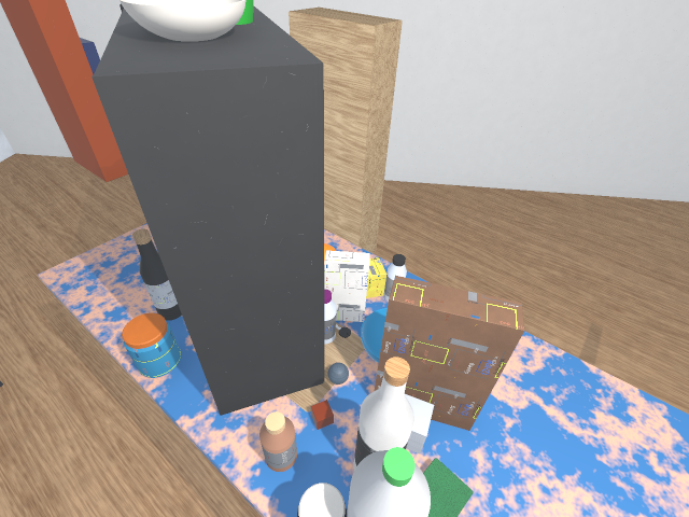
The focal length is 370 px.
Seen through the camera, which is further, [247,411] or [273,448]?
[247,411]

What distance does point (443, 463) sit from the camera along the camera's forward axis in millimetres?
625

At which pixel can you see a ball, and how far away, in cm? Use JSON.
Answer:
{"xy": [338, 373], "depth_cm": 73.6}

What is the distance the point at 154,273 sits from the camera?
780 mm

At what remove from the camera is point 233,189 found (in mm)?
426

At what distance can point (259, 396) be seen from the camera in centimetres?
71.1

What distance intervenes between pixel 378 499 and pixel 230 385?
368mm

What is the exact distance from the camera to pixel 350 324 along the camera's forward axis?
2.887 feet

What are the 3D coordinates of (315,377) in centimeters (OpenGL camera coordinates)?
(-5.6, -23.5, -73.8)

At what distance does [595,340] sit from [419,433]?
6.012 feet

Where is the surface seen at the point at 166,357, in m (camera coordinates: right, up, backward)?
(-0.351, -0.194, -0.737)

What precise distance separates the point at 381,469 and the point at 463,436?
0.387m

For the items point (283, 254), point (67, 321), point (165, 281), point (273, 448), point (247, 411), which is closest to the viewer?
point (283, 254)

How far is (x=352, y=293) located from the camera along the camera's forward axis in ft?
2.707

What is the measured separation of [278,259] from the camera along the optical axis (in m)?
0.514

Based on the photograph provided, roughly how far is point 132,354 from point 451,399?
591 millimetres

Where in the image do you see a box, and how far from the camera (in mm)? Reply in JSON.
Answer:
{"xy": [449, 345], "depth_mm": 565}

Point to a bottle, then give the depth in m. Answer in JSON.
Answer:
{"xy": [389, 487], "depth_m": 0.363}

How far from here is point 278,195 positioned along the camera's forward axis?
452mm

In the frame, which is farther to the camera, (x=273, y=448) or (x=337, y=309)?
(x=337, y=309)
